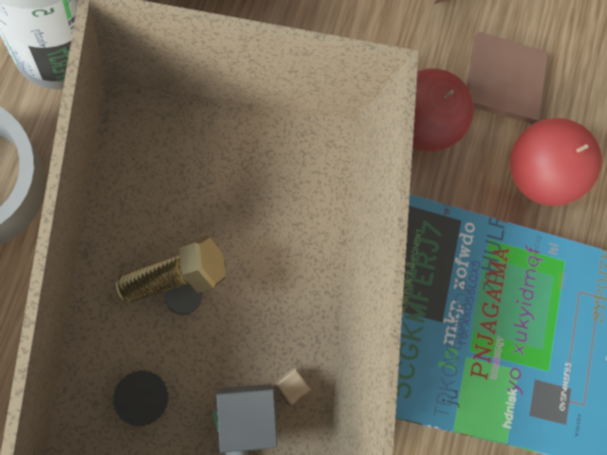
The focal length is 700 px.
Depth-wise, the tile at (506, 78) or the cube at (247, 418): which comes first? Answer in a sentence.
Answer:
It looks like the cube is nearer.
Is the cap at (140, 398) at less than 23 centimeters from the camera? Answer yes or no.
Answer:
No
Report the depth value at the bolt at (175, 272). I need it in cm. Answer in a sentence.
Answer:
It's roughly 44.8 centimeters from the lens.
Work out how far the spot at pixel (477, 161) is from the camera's viewpoint. I need it in cm. Tell me briefly.
Answer:
55.5 centimeters.
Distance of the spot at pixel (222, 290) from the lens (cm)? Tell me briefly.
Answer:
Roughly 49.3 centimeters from the viewpoint.
